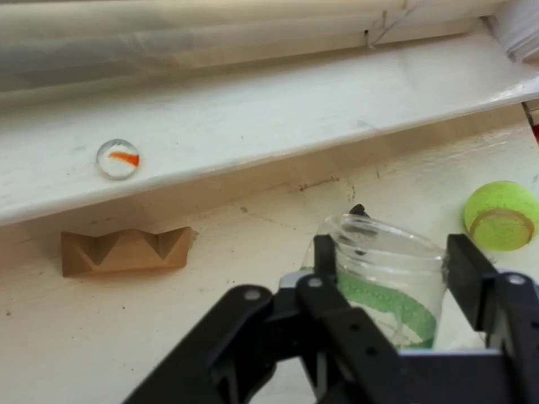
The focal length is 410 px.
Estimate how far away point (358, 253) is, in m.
0.165
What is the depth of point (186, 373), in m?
0.088
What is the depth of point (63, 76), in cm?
17.0
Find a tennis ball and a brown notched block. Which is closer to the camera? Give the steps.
Tennis ball: pixel (501, 215), depth: about 34.2 cm
Brown notched block: pixel (129, 250), depth: about 22.6 cm
Depths: 22.6 < 34.2
Closer to the camera: brown notched block
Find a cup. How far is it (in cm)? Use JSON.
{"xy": [389, 260], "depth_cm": 16.6}
